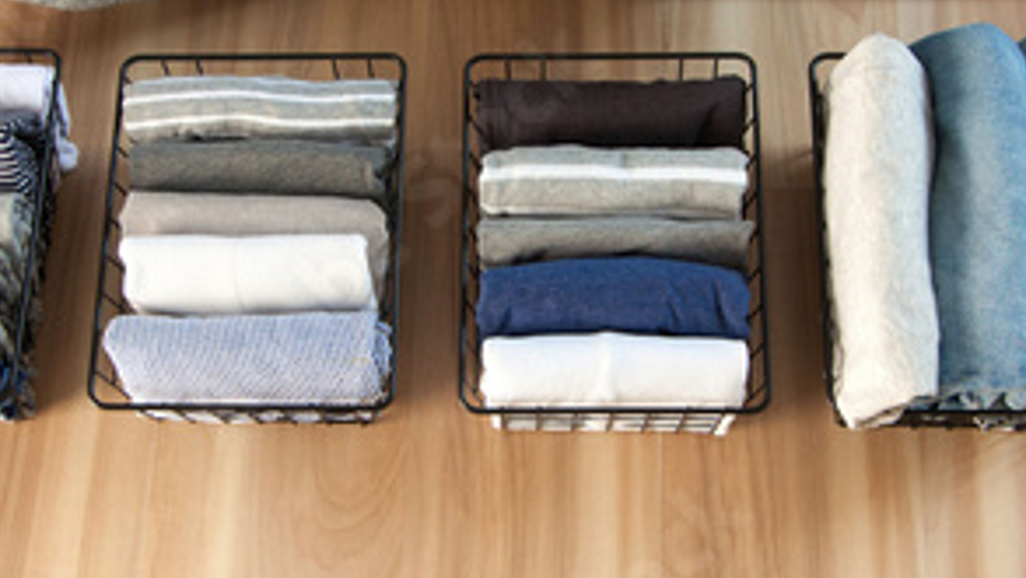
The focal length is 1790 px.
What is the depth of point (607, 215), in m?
1.25
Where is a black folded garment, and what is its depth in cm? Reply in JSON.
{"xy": [611, 113], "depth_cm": 126.7}
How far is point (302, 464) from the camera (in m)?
1.33
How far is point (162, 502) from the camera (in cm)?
132.3
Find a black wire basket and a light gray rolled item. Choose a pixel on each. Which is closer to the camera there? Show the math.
Black wire basket: pixel (474, 239), depth ≈ 136.9 cm
Light gray rolled item: pixel (880, 232), depth ≈ 119.1 cm
Compare the depths: 119.1 < 136.9
Answer: light gray rolled item
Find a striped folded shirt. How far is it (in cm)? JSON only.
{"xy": [253, 359], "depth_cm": 122.1}
